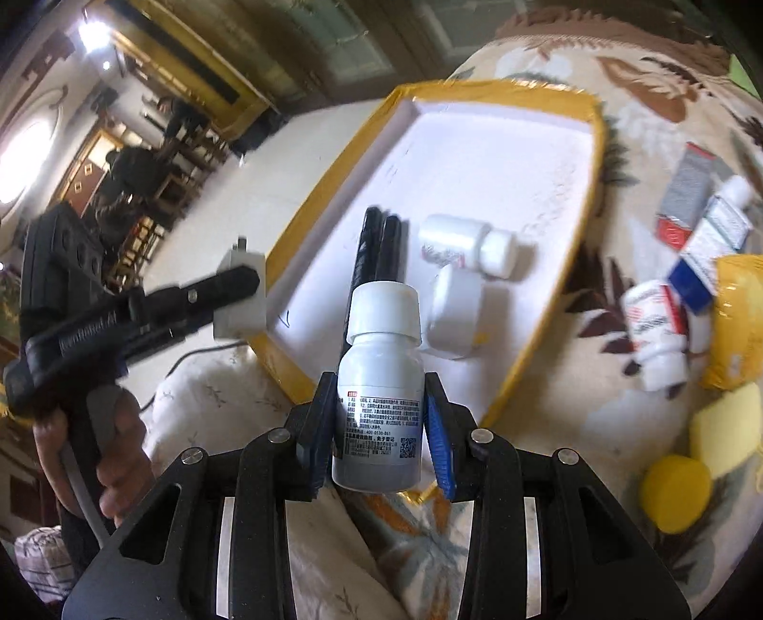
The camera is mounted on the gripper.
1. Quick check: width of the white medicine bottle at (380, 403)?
3.1 centimeters.
